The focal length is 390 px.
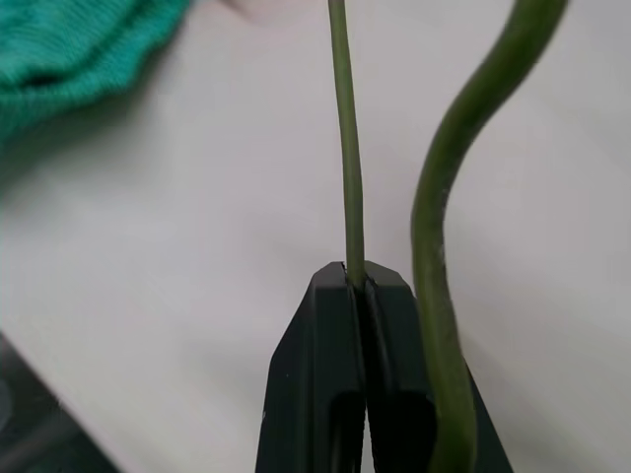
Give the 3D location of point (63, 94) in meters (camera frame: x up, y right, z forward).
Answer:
(0.049, -0.084, 0.130)

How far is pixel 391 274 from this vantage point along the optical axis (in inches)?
3.09

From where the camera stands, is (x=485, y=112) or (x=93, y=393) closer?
(x=485, y=112)

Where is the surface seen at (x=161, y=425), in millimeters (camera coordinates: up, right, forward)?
(-60, -47, 121)

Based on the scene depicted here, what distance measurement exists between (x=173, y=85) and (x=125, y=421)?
11.6 cm

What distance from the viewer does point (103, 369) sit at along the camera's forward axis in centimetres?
12.5

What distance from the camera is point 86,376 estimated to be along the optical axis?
4.91 inches

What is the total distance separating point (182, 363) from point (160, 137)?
0.078 metres

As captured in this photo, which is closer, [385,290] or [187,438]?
[385,290]

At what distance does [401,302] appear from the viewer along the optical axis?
0.069m

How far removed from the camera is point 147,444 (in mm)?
121

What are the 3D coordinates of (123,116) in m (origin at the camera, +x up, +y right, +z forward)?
(0.043, -0.067, 0.137)

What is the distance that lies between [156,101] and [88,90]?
2.2 cm

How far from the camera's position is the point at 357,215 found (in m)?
0.083

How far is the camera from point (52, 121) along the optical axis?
0.136 metres

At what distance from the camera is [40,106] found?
129mm

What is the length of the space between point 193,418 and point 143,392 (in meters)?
0.018

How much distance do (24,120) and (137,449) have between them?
0.115m

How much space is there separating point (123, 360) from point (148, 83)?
0.098 meters

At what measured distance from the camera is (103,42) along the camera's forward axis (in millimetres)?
138

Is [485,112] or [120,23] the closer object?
[485,112]
